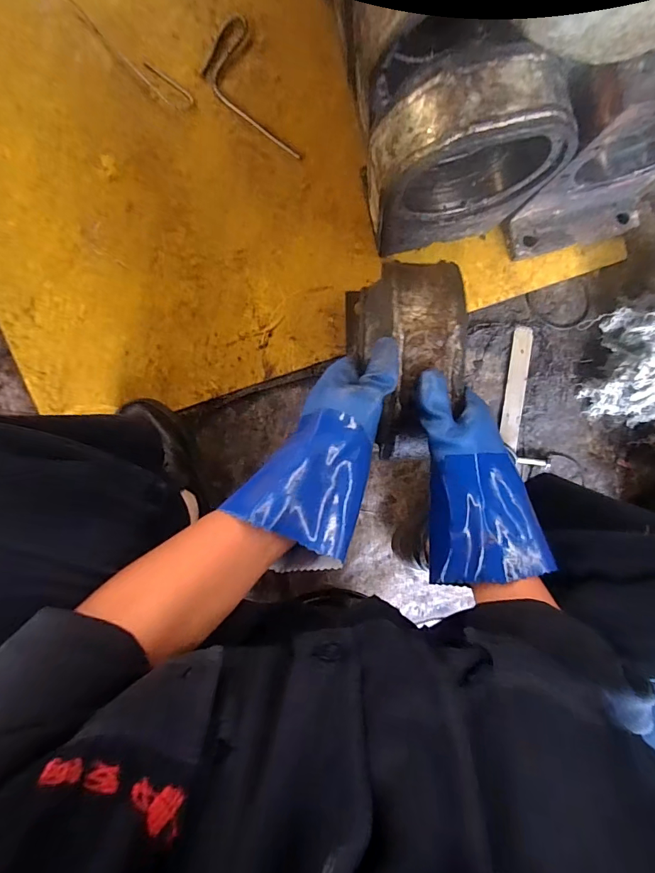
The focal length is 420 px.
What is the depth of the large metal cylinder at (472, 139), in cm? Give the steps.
Edge pixels: (367, 167), (576, 121)
Physical size ≈ 27.4 cm
Apparent size = √((576 - 367)² + (167 - 121)²) = 214 px
Depth = focal length × physical size / apparent size = 420 × 27.4 / 214 = 53.8 cm
